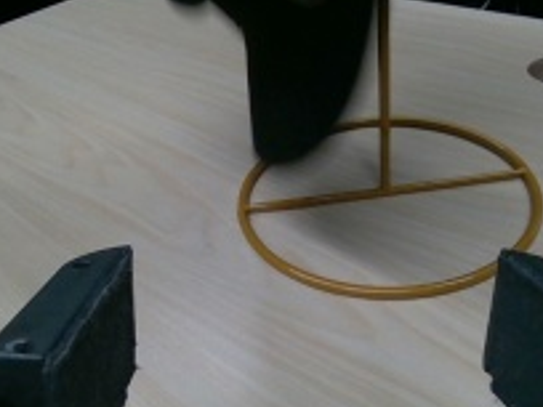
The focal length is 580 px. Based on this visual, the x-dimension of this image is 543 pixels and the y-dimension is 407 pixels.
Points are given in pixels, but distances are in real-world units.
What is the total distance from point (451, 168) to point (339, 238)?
0.09 meters

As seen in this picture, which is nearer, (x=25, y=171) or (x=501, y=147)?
(x=501, y=147)

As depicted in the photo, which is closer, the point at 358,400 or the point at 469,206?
the point at 358,400

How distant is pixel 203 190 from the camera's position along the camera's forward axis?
0.34 meters

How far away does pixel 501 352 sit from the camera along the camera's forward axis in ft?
0.32

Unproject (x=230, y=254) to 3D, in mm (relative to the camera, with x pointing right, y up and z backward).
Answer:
(-21, -26, -295)

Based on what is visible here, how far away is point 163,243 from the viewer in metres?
0.31

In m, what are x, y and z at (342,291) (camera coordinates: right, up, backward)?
(0.032, -0.040, -0.264)

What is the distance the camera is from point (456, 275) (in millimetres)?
267

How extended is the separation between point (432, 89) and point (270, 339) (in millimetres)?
246

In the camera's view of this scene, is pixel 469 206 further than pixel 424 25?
No

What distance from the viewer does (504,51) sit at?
17.86 inches

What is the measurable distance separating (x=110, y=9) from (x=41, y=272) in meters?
0.44

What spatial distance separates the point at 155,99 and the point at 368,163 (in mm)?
189

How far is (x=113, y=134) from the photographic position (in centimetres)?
41.3

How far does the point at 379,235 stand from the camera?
29.5 centimetres

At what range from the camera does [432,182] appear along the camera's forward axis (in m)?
0.32
